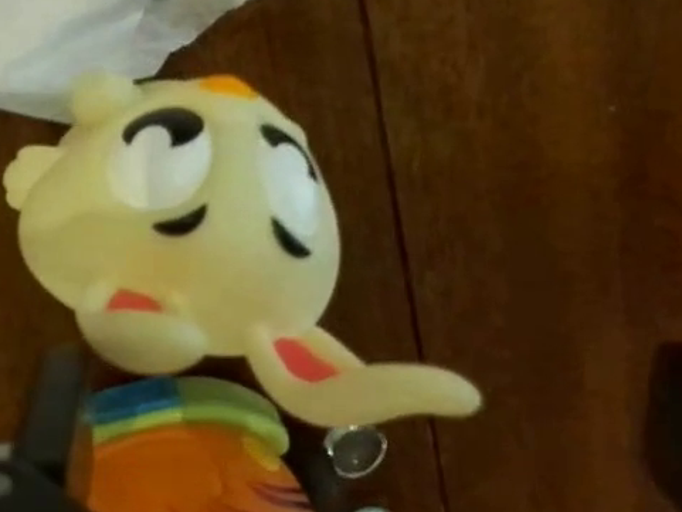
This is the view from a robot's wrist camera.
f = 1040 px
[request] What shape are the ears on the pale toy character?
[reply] Long and floppy, with rounded tips
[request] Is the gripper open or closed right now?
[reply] It looks open, with dark parts far apart at the left and right edges.
[request] How much distance separates the camera from the spot at 57,213? Round it. Don't use digits.
[reply] seven inches
[request] What distance is there between the spot at 51,271 and the spot seen at 186,490? Round it. Don't use digits.
[reply] three inches
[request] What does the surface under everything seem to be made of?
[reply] It seems to be made of dark brown wood.
